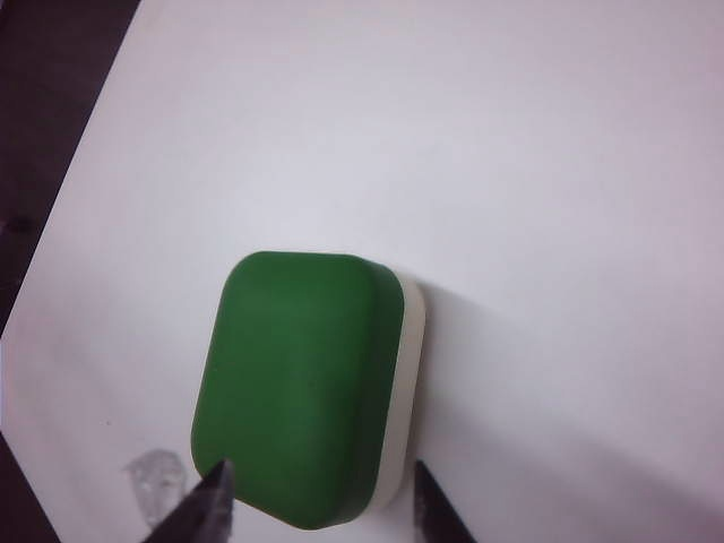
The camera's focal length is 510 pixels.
Find the distance between the spot at pixel (249,381) and the camera. Report lengths in meters. Round it. 0.21 m
Which is nearer to us in this shot, the spot at pixel (200,93) or the spot at pixel (437,148)? the spot at pixel (437,148)
Say the depth of the spot at pixel (77,385). Report lengths in meters. Round it. 0.40 m
Determine whether the spot at pixel (300,473) is located at a distance greater than 0.094 m from the camera. Yes or no? yes
